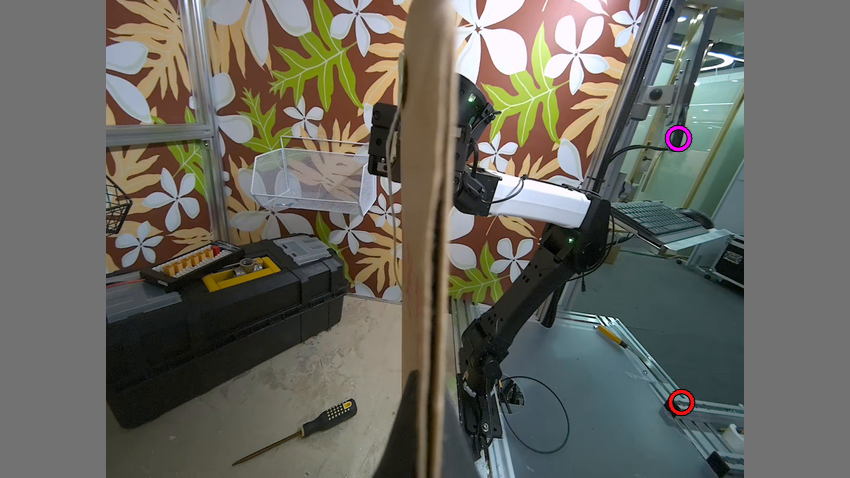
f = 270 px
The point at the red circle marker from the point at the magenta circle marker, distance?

55.6 cm

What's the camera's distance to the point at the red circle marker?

61.1 cm

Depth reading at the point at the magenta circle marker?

47.9 cm

